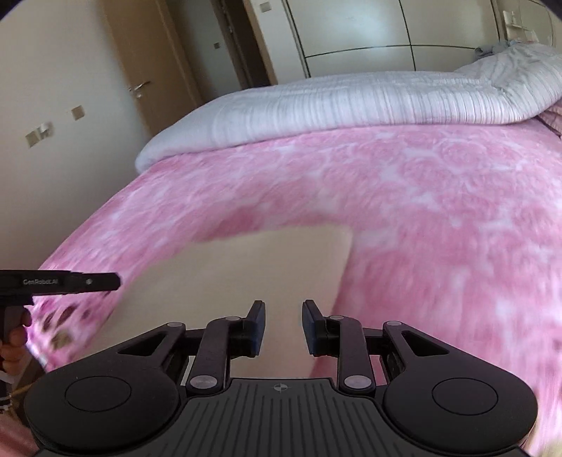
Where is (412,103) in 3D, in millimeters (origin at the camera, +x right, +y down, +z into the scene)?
(374, -394, 576)

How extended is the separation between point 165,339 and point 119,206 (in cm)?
79.3

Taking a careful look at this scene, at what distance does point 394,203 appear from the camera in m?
0.37

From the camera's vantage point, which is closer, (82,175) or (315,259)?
(315,259)

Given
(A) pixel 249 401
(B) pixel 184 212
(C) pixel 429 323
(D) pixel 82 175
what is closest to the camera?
(A) pixel 249 401

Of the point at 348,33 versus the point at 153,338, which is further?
the point at 348,33

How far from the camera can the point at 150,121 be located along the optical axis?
5.482 ft

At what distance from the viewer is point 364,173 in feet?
1.54

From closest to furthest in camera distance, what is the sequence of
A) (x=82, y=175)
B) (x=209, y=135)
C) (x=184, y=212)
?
(x=184, y=212) → (x=209, y=135) → (x=82, y=175)

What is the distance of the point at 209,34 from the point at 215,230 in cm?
323.2

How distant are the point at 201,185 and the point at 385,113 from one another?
54.2cm

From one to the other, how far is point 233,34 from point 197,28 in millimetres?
467

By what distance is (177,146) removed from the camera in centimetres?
89.4

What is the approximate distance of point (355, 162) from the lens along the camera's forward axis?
51.4 centimetres

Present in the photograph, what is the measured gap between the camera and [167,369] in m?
0.07

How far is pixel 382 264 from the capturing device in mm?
275

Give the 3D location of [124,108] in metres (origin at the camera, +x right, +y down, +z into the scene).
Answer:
(-1.152, -1.031, 1.525)

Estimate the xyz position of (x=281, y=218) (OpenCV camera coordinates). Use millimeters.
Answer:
(7, -45, 419)

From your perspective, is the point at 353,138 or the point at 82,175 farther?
the point at 82,175

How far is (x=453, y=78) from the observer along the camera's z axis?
64.6 cm

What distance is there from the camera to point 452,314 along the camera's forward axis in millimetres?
199

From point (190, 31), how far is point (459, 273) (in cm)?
361.5

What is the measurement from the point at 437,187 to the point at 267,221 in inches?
11.62
